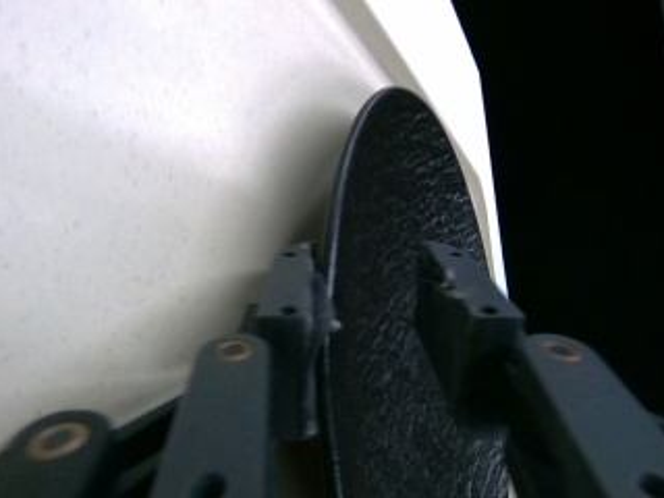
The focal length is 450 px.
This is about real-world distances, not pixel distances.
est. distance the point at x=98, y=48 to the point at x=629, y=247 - 103.2 centimetres
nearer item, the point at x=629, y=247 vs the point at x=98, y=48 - the point at x=98, y=48
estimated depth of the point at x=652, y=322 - 87.1 centimetres
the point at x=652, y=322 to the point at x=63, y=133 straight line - 105.5 centimetres
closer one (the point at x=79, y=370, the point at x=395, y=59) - the point at x=79, y=370
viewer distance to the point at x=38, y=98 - 6.9 centimetres
